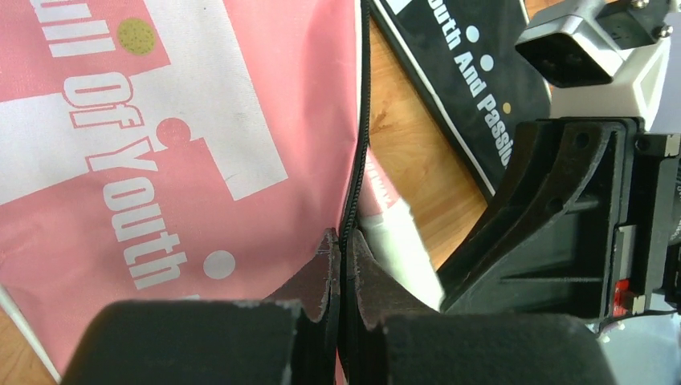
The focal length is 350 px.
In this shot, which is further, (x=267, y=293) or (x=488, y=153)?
(x=488, y=153)

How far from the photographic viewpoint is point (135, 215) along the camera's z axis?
0.483ft

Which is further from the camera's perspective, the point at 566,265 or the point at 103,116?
the point at 566,265

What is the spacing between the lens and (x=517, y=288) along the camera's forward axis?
0.580 ft

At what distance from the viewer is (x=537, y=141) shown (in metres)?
0.188

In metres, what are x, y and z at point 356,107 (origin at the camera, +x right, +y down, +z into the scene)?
(0.004, -0.041, 0.160)

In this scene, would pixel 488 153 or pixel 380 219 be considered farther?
pixel 488 153

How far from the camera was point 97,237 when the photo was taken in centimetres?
14.2

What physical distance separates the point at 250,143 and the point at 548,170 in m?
0.158

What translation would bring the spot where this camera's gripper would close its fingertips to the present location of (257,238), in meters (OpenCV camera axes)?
(-0.042, 0.003, 0.018)

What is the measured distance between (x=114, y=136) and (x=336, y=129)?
9.4 cm

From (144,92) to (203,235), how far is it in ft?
0.221

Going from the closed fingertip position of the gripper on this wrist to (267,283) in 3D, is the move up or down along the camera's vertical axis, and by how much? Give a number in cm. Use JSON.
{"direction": "down", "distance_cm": 2.6}

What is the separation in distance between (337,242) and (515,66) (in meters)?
0.247

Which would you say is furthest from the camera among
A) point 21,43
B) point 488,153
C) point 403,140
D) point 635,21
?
point 488,153

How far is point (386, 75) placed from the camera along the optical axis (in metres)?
0.232

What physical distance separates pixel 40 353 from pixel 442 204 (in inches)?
9.47

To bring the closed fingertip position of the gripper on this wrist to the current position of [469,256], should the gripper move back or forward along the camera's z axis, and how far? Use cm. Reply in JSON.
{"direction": "forward", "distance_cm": 3.6}

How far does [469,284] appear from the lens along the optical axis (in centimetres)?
17.3

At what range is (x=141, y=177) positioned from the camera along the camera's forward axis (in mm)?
148

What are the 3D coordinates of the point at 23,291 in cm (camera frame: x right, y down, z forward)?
(-12.2, 3.6, 13.0)

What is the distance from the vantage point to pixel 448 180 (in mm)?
270

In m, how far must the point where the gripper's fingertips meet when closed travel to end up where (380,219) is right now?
0.018

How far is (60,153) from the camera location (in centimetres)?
13.5

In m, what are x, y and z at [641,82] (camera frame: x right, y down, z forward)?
(0.135, -0.052, 0.157)

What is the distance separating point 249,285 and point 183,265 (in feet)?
0.105

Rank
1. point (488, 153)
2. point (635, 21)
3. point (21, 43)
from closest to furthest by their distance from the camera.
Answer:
point (21, 43), point (635, 21), point (488, 153)
